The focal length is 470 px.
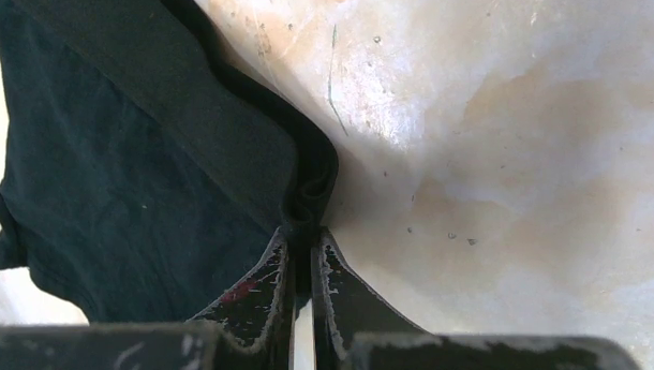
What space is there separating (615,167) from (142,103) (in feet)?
0.50

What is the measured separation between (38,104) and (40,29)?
0.04 m

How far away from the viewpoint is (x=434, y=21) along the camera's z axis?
0.11 meters

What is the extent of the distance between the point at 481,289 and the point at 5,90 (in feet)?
0.80

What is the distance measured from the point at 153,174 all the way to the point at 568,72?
15.6 centimetres

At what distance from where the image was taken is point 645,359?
0.11m

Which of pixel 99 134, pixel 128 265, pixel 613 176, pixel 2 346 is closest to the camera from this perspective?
pixel 2 346

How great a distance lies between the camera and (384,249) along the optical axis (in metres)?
0.14

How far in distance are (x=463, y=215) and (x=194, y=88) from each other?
0.10 metres

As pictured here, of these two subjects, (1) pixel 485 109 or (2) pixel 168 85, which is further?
(2) pixel 168 85

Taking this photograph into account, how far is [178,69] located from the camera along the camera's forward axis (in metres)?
0.16

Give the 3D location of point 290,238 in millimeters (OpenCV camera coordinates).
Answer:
(-10, 15, 129)

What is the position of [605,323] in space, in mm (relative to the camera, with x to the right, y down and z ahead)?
(67, 33, 113)

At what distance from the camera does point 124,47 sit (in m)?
0.17

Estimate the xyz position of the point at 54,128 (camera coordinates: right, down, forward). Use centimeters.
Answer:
(-13.3, -2.8, 22.1)

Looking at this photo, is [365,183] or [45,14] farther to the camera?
[45,14]

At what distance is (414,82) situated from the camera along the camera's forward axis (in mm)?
118

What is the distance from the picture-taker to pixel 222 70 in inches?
6.03

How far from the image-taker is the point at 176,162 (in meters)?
0.18

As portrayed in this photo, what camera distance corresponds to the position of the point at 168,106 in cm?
16.7

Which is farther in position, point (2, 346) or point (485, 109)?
point (485, 109)

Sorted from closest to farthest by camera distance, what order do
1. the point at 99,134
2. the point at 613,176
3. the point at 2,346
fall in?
1. the point at 2,346
2. the point at 613,176
3. the point at 99,134
